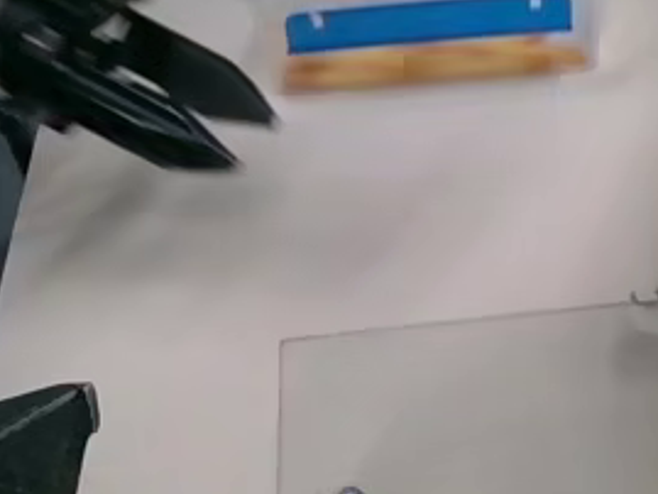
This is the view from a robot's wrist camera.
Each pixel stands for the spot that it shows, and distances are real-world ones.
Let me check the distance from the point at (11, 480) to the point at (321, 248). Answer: Roughly 34.6 centimetres.
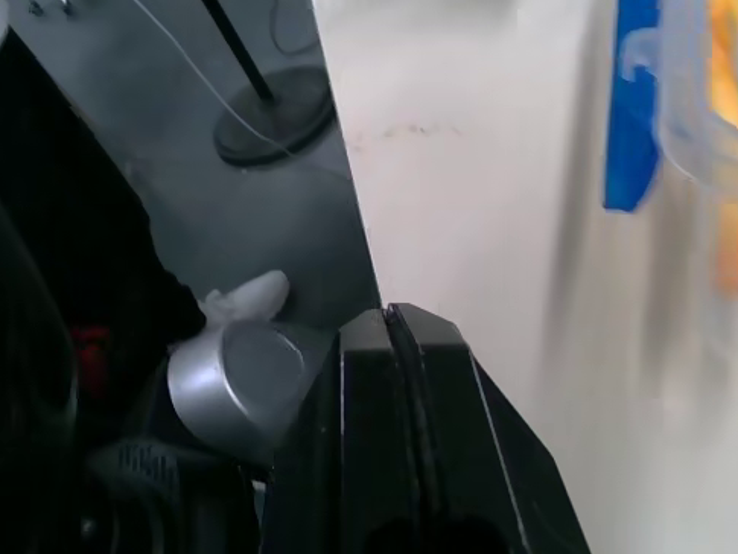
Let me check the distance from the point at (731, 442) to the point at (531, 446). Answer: Roughly 10.3 centimetres.
